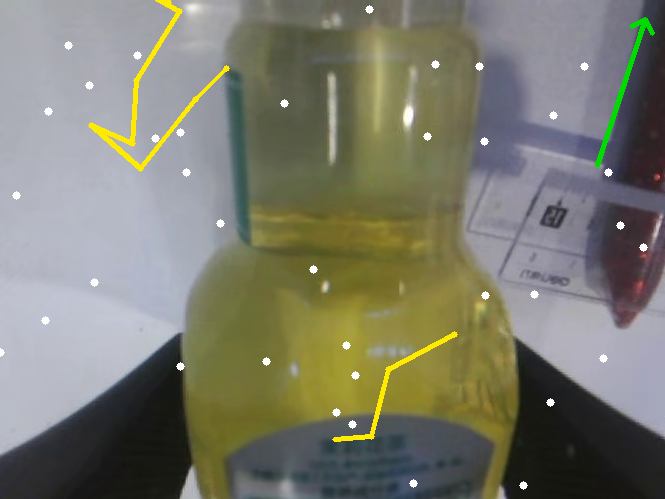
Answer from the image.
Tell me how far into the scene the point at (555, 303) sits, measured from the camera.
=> 5.8 inches
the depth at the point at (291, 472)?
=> 3.3 inches
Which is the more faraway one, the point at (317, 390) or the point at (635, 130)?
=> the point at (635, 130)
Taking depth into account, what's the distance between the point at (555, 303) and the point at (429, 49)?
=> 3.3 inches
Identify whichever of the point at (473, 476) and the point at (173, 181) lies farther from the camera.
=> the point at (173, 181)
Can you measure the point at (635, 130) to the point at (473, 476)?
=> 3.6 inches
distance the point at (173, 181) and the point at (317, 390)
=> 2.6 inches
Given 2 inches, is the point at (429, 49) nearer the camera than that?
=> no
